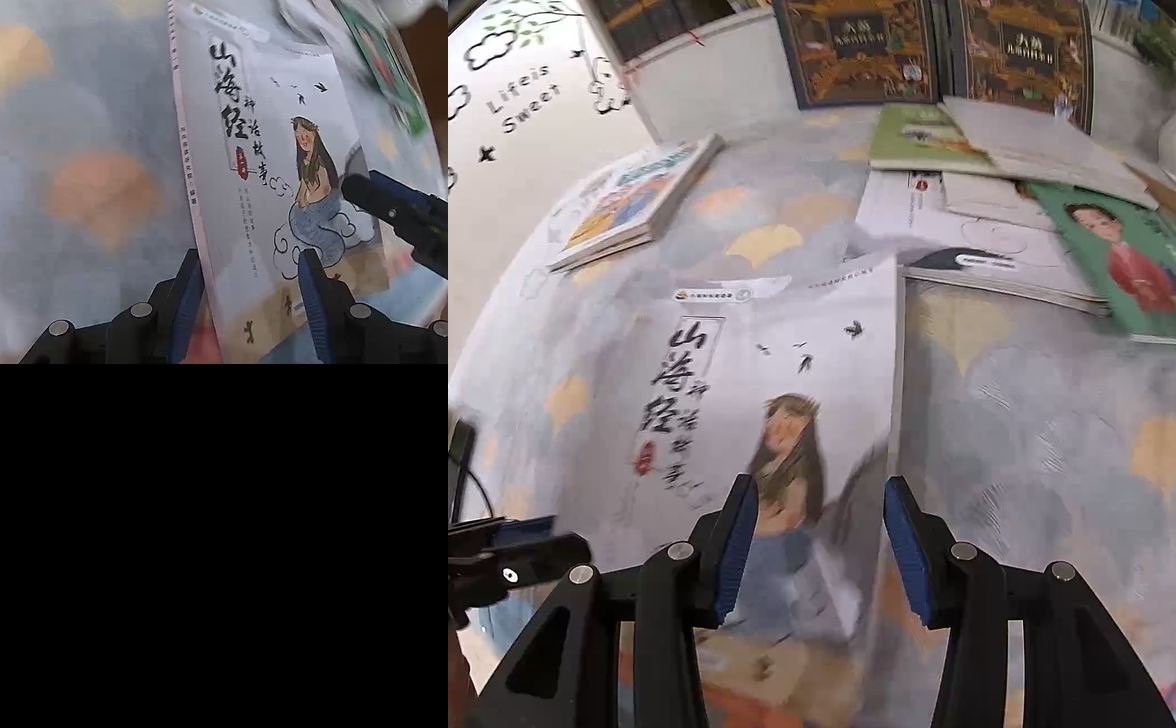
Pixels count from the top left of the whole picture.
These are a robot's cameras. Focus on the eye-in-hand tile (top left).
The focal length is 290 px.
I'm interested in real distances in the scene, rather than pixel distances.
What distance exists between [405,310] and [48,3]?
41.7 cm

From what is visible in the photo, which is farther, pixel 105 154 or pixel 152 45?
pixel 152 45

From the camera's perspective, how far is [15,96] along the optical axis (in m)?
0.096

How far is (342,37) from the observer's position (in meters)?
0.279

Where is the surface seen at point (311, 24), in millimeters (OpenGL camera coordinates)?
(83, 158, -243)

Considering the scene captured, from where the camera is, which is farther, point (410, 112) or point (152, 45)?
point (410, 112)

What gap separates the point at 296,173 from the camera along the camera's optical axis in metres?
0.181

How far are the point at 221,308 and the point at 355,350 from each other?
2.99 inches

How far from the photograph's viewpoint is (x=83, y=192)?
108 mm

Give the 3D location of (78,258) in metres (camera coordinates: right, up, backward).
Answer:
(-0.059, -0.030, -0.101)

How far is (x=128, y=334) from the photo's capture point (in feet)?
0.221

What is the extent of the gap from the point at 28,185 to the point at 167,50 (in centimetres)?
10.3

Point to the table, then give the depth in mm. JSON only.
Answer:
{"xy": [21, 105], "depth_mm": 98}

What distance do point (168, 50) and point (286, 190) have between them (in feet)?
0.357

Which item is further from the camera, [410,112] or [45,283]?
[410,112]

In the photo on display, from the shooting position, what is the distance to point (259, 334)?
135mm

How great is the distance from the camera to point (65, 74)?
11.2 centimetres

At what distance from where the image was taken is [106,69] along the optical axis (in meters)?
0.125
